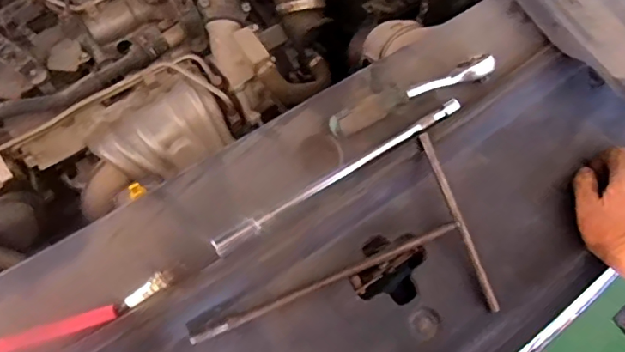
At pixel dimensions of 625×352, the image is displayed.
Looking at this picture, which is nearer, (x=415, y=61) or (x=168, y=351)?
(x=168, y=351)

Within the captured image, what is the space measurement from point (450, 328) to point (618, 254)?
0.626ft

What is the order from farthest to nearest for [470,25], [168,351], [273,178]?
[470,25]
[273,178]
[168,351]

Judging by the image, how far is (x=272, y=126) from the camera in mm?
543

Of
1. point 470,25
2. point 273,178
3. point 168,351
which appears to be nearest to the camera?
point 168,351

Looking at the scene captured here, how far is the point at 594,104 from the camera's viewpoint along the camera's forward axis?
23.79 inches

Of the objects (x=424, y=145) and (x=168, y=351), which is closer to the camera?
(x=168, y=351)

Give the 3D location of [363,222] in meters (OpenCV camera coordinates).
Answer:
(0.053, 0.048, 0.533)

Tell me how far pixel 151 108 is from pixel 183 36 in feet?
0.405

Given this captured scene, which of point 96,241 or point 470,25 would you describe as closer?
point 96,241

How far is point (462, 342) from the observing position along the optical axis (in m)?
0.532

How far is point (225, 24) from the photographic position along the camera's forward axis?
72.7 cm

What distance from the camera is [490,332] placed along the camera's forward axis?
1.779 feet

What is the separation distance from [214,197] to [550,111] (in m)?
0.404

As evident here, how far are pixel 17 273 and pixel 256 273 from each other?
226mm

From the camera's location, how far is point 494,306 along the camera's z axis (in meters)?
0.533

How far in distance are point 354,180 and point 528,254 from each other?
217mm

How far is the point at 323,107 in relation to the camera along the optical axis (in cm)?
54.2

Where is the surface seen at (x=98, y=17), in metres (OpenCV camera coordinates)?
(-0.325, -0.240, 0.780)

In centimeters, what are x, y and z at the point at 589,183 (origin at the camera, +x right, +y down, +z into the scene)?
(30.1, 0.8, 55.9)

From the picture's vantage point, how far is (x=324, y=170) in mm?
539

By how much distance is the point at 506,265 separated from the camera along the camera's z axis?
0.563 metres

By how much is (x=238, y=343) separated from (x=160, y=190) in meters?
0.169
